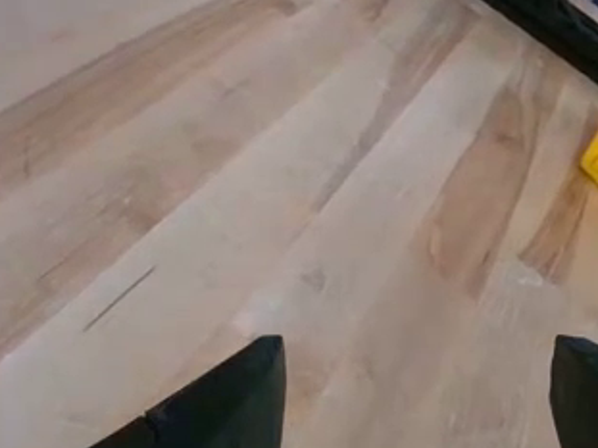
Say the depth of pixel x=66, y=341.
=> 20.7 centimeters.
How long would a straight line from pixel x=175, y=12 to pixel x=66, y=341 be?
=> 20.3 centimeters.
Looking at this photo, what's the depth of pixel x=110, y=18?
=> 32.0 centimeters.
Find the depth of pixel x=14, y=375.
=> 19.5 centimeters.
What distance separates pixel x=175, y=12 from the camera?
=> 34.5 centimeters.
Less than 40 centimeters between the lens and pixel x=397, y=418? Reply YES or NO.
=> YES.
